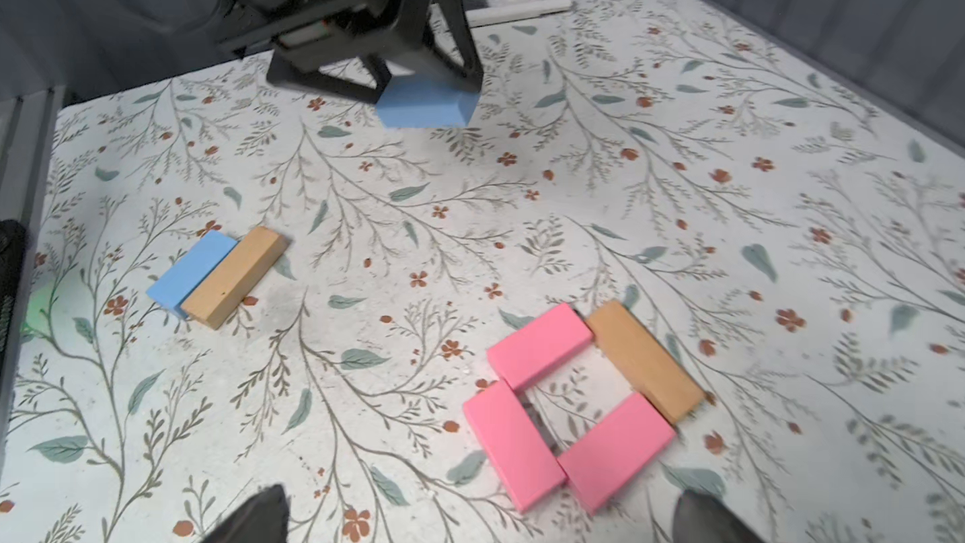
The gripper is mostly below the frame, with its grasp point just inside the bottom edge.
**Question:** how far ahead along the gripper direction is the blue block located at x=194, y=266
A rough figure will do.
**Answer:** 22 cm

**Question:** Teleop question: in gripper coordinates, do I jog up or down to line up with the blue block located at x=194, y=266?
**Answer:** down

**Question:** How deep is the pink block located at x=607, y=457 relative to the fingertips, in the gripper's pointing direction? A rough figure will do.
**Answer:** 11 cm

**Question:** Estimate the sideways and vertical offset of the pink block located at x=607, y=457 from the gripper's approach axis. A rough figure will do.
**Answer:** right: 6 cm and down: 10 cm

